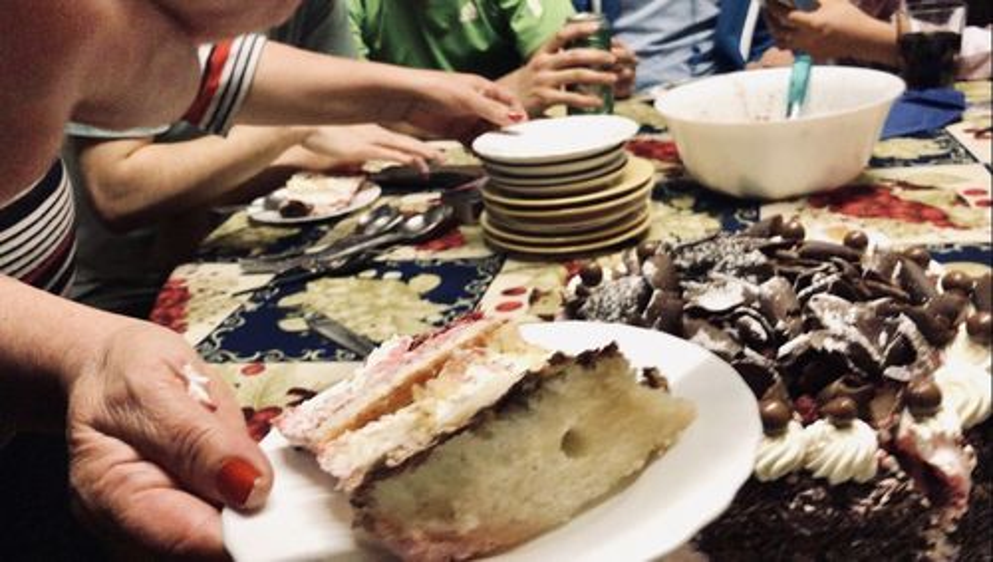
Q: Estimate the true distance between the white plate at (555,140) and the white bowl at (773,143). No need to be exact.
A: 0.2 m
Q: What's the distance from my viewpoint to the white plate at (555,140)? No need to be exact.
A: 1.5 m
